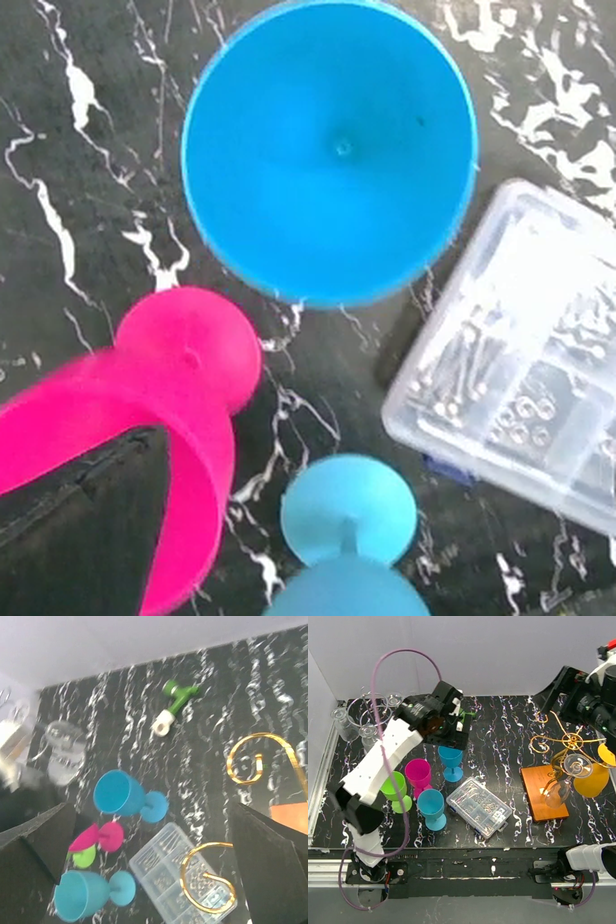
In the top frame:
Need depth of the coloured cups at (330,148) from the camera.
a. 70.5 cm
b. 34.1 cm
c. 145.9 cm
b
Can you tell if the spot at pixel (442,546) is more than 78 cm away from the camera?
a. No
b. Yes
a
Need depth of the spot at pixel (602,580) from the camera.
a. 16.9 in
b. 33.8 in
a
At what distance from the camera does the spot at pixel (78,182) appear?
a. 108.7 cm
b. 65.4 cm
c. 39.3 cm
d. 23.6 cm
c
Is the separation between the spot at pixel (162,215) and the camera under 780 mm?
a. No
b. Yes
b
